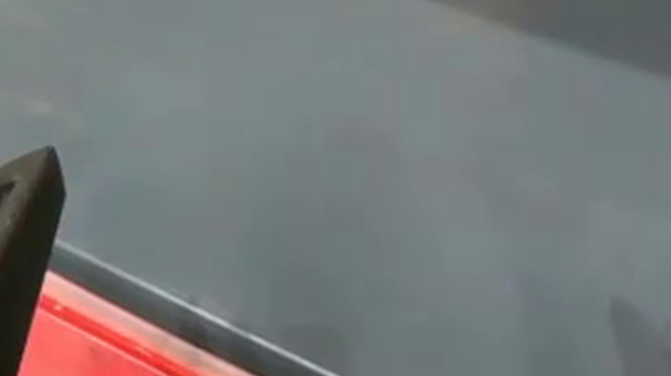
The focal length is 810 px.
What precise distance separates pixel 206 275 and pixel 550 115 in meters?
0.108

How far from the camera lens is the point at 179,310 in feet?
0.591

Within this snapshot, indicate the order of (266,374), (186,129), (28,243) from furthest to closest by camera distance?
(186,129) > (266,374) > (28,243)

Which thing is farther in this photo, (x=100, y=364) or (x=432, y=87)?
(x=432, y=87)

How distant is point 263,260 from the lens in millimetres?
194

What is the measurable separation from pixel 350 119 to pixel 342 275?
53 millimetres

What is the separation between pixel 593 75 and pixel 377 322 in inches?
4.31

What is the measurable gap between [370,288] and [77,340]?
68mm

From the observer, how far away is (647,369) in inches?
7.11

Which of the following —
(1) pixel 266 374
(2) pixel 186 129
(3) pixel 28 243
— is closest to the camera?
(3) pixel 28 243

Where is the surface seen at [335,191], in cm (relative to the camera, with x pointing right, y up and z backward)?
(0.0, -0.1, -20.9)

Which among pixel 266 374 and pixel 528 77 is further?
pixel 528 77

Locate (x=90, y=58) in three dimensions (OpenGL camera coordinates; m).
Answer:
(-0.073, 0.039, -0.241)

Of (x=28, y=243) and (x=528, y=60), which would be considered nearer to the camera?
(x=28, y=243)

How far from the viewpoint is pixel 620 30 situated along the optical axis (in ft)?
0.841

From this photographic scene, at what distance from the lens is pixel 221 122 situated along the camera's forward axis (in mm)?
225

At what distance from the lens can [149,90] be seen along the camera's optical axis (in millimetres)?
233

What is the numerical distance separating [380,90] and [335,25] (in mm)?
31

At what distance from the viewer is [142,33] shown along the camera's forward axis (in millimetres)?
249

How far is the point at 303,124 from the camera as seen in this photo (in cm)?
22.5

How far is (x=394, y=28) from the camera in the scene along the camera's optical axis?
25.4 centimetres

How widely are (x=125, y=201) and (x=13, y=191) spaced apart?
0.098m

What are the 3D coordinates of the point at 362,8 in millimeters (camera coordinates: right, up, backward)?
(9, 58, -260)
